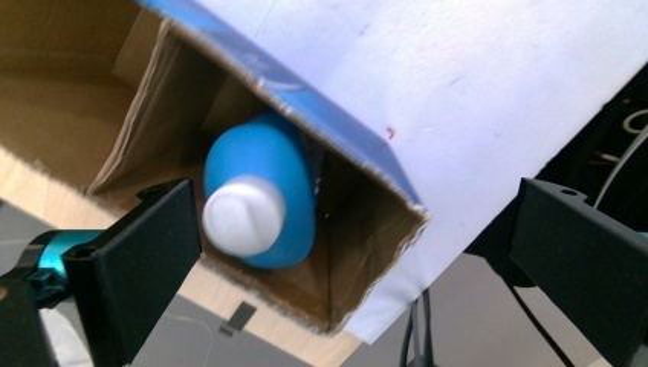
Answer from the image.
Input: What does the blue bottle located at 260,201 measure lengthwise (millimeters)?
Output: 81 mm
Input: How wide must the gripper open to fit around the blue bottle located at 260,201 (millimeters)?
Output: 54 mm
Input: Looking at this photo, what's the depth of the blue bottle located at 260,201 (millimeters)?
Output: 133 mm
